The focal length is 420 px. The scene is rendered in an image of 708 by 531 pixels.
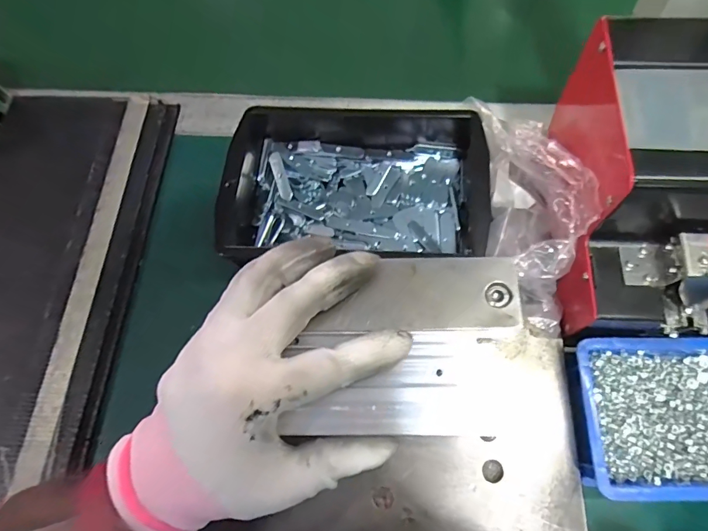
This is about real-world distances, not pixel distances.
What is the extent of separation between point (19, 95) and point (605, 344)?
1.934ft

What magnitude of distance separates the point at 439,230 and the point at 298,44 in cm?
118.8

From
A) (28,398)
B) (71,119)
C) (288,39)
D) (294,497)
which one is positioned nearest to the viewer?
(294,497)

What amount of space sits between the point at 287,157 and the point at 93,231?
0.185m

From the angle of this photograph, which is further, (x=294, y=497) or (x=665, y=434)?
(x=665, y=434)

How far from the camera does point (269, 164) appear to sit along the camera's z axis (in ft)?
1.252

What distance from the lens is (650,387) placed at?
27.3cm

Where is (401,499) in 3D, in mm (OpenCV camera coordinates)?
(33, 156, 281)

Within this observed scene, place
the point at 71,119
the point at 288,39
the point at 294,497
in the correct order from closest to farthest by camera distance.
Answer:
the point at 294,497
the point at 71,119
the point at 288,39

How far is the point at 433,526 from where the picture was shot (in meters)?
0.272

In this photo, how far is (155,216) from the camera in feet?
1.359

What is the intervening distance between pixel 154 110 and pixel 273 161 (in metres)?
0.150

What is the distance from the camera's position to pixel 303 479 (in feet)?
0.656

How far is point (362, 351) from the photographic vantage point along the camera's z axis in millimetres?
198

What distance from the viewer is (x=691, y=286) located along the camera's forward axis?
0.246m

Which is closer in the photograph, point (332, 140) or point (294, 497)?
point (294, 497)

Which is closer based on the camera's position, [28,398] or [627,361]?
[627,361]

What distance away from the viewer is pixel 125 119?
1.444ft

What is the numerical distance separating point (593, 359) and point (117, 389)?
36.7cm

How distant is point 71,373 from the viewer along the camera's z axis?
14.32 inches

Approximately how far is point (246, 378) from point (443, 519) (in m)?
0.176

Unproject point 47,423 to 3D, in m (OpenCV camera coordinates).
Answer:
(-0.230, 0.119, 0.351)

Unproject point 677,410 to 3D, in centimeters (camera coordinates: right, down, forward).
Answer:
(21.9, 9.8, 26.5)
